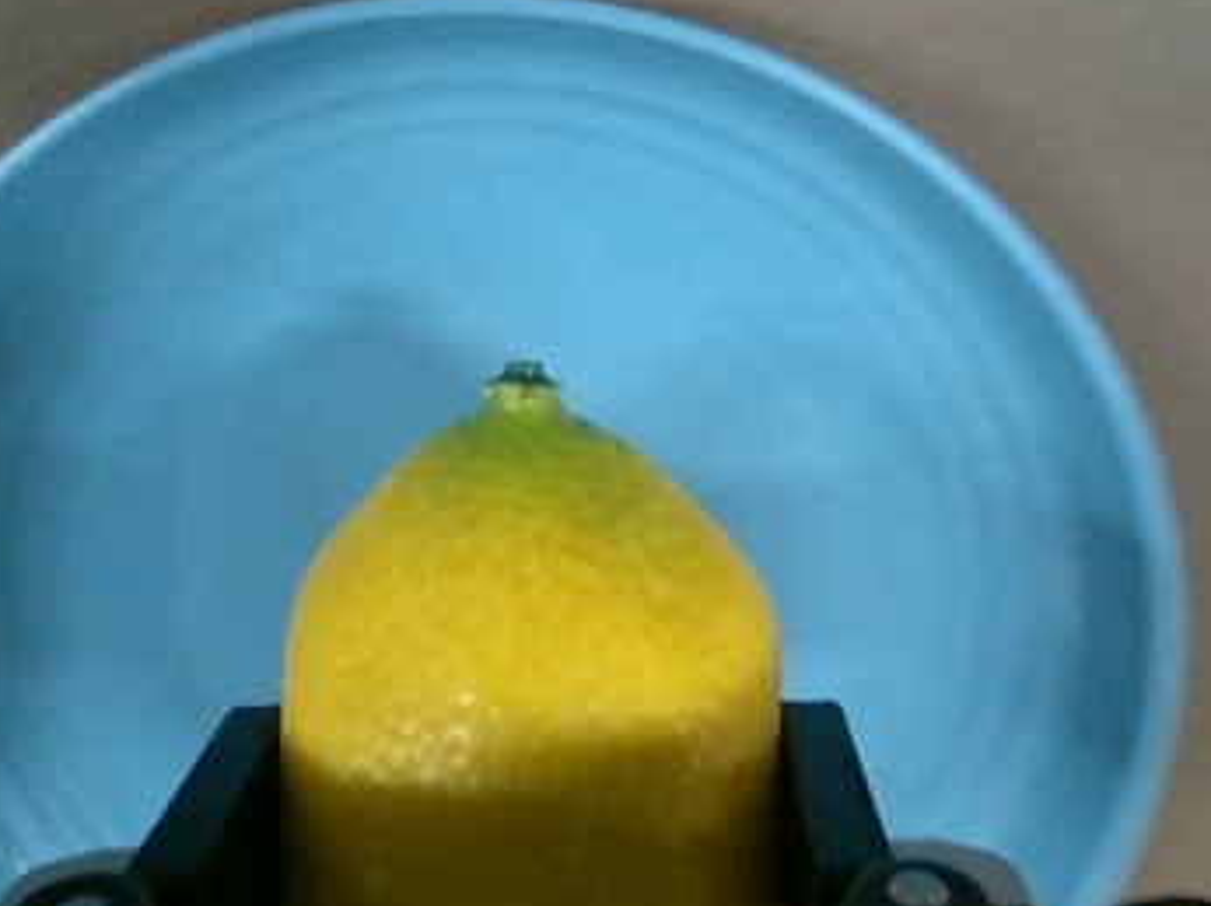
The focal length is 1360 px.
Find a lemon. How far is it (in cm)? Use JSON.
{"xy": [533, 641], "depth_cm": 13.3}
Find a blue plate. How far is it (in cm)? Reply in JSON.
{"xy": [253, 267], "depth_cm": 19.1}
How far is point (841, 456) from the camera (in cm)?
20.0
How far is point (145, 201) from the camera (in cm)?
18.4
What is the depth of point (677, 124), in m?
0.181
